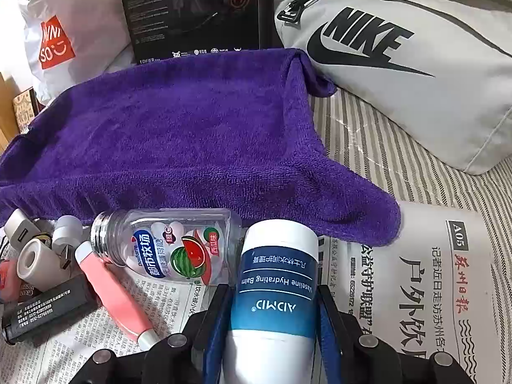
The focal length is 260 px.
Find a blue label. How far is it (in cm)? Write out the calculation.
Pixel: (275, 290)
Edge pixels: (237, 285), (314, 294)
Size in the image = √((314 − 237)² + (294 − 285)²) = 78 px
Real size ≈ 2.9 cm
Depth = focal length × real size ÷ size in the image = 260 × 2.9 ÷ 78 = 9.7 cm
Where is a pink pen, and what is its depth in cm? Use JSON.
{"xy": [130, 317], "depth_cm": 10.6}
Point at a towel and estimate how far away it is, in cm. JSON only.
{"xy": [213, 129], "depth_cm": 19.7}
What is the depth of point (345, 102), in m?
0.234
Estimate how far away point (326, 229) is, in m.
0.137
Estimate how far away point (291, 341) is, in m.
0.083
